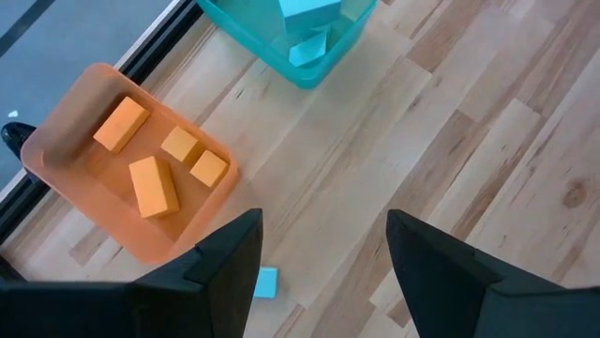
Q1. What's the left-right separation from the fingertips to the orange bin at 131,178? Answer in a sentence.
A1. Seen from the wrist camera, the orange bin at 131,178 is offset from the fingertips by 0.189 metres left.

